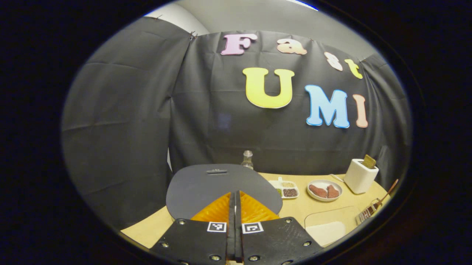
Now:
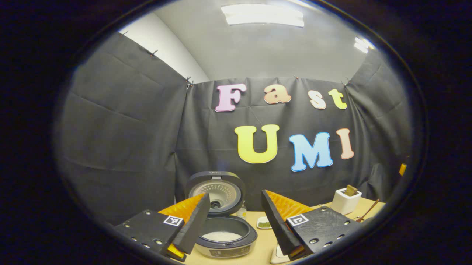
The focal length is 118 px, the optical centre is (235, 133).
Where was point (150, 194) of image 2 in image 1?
[140, 149]
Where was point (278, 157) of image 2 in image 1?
[292, 104]
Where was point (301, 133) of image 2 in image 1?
[318, 85]
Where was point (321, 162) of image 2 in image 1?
[338, 122]
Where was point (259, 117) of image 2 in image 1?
[271, 62]
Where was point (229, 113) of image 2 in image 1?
[237, 56]
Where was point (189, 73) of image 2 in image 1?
[193, 30]
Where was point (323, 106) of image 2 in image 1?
[340, 68]
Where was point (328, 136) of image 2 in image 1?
[346, 96]
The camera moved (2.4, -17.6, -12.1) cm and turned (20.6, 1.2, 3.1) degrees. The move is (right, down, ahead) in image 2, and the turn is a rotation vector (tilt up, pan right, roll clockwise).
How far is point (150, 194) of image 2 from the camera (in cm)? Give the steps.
Match in image 1: (140, 149)
Lens distortion: too large to triangulate
Depth ≈ 58.9 cm
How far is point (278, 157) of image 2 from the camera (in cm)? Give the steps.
Match in image 1: (292, 104)
Lens distortion: too large to triangulate
Depth ≈ 83.9 cm
